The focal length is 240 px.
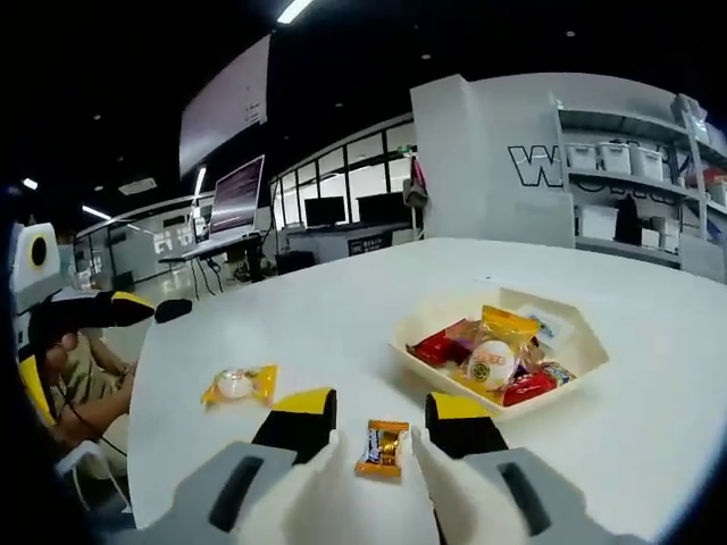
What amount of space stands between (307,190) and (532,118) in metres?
4.693

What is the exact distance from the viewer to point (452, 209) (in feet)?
8.242

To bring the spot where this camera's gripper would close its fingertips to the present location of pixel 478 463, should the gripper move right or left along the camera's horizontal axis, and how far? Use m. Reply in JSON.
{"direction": "right", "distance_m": 0.019}

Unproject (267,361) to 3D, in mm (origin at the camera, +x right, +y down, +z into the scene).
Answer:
(-122, 85, 237)

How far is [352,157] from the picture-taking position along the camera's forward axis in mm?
4045

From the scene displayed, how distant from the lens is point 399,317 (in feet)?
1.066

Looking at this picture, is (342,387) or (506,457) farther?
(342,387)

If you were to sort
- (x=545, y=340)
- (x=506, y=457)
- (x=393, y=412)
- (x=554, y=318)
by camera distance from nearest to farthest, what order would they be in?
(x=506, y=457) < (x=393, y=412) < (x=545, y=340) < (x=554, y=318)

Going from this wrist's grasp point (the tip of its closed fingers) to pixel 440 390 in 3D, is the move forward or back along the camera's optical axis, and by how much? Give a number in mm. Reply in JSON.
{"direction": "forward", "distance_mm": 51}

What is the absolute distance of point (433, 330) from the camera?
0.264m

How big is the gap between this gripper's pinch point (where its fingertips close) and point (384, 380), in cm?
8.0

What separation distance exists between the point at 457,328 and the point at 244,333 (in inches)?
11.15

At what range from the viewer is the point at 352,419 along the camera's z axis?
15.8 cm

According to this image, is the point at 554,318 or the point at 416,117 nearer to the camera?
the point at 554,318

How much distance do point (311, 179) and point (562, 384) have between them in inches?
219.86

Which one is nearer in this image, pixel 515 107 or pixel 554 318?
pixel 554 318

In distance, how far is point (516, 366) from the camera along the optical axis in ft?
0.448

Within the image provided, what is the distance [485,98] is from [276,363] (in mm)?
3109

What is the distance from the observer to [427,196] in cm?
260.4

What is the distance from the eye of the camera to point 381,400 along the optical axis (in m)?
0.178

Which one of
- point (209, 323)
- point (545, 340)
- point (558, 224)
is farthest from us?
point (558, 224)

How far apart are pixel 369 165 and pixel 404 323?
165.69 inches

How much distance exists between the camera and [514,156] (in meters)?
2.001

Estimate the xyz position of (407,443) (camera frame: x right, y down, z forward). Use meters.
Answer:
(0.020, 0.105, 0.133)

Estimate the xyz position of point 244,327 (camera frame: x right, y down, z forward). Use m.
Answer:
(-0.203, 0.065, 0.324)

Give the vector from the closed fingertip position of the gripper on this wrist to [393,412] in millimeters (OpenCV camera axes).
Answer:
(1, 41, 35)

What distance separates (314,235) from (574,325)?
8.457 ft
